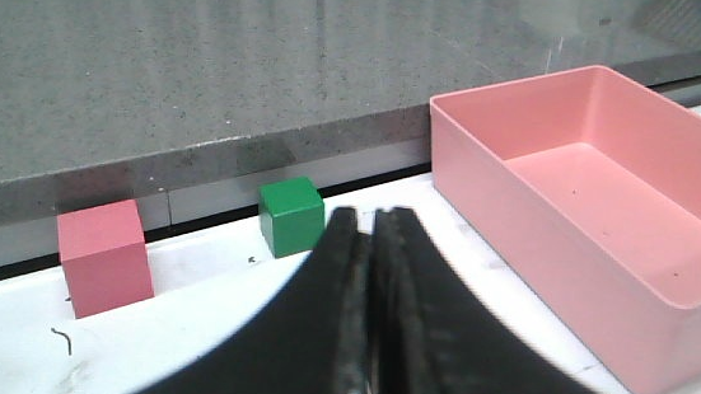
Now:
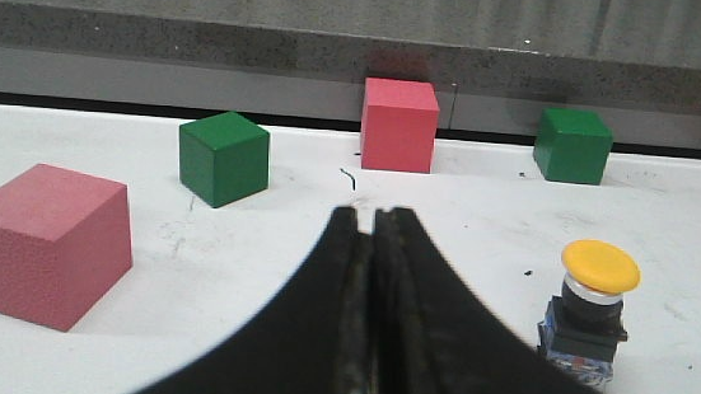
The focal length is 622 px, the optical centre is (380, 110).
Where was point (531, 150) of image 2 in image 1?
[257, 223]
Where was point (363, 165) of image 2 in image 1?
[77, 315]
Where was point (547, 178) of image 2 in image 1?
[276, 255]
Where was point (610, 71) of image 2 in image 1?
[311, 134]
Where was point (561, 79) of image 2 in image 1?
[269, 152]
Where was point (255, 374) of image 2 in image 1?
on the gripper
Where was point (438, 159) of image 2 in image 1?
[162, 272]
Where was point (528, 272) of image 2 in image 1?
hidden
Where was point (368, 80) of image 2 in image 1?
[59, 218]
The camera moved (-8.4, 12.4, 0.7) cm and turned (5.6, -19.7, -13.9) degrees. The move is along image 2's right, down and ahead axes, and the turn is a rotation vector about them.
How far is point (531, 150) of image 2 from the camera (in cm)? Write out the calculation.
Same point in image 1: (257, 223)
Lens distortion: small
With the camera's turn undone = (257, 223) rotated by (-5.6, 19.7, 13.9) degrees = (440, 278)
Parallax in y = 278 − 150 = 128 px
Pixels from centre = 278 − 110 = 168 px
Depth = (focal length × move down − pixels from centre × move ahead) ÷ parallax = (622 × 12.4 − 168 × 0.7) ÷ 128 = (7712.8 − 117.6) ÷ 128 = 7595.2 ÷ 128 = 59.3 cm
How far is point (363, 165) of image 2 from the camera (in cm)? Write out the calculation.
Same point in image 1: (77, 315)
Lens distortion: small
With the camera's turn undone = (77, 315) rotated by (-5.6, 19.7, 13.9) degrees = (262, 309)
Parallax in y = 309 − 165 = 144 px
Pixels from centre = 309 − 110 = 199 px
Depth = (focal length × move down − pixels from centre × move ahead) ÷ parallax = (622 × 12.4 − 199 × 0.7) ÷ 144 = (7712.8 − 139.3) ÷ 144 = 7573.5 ÷ 144 = 52.6 cm
